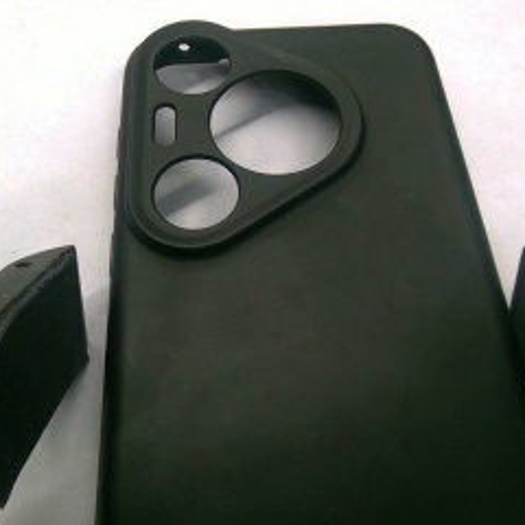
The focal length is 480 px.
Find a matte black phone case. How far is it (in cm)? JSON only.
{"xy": [318, 399], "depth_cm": 8.2}
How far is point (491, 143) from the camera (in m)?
0.117
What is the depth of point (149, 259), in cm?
9.4
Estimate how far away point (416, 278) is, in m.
0.091
